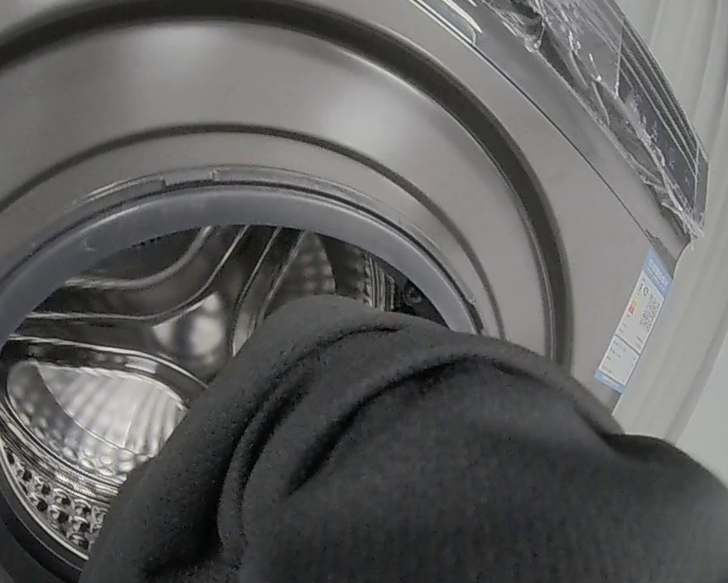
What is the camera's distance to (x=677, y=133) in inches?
11.58

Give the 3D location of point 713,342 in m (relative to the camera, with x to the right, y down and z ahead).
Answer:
(1.798, 0.208, 1.866)

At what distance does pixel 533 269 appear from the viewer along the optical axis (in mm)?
261

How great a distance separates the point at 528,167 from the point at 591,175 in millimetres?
57

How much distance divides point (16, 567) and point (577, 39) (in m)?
0.435

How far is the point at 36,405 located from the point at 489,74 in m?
0.507

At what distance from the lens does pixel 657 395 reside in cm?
167.2

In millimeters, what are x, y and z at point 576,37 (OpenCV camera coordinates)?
(120, -145, 216)

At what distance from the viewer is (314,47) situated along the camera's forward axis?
0.173m

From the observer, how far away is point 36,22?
0.117m

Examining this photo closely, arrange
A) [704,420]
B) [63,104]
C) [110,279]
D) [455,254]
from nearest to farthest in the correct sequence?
[63,104] < [455,254] < [110,279] < [704,420]

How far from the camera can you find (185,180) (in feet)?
0.514

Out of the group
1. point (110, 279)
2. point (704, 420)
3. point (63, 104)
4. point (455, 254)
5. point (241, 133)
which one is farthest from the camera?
point (704, 420)

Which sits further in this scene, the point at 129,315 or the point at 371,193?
the point at 129,315

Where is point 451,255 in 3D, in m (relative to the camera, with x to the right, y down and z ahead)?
(0.047, -0.020, 0.232)

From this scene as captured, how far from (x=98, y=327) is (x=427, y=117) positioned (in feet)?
1.267

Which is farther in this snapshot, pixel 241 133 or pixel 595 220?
pixel 595 220

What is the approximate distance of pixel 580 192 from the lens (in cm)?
25.2

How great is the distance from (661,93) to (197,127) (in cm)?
32.3

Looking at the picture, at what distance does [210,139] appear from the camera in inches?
6.49

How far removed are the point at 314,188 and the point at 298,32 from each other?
0.219 feet

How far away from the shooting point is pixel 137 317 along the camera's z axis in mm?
418

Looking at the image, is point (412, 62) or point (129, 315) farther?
point (129, 315)
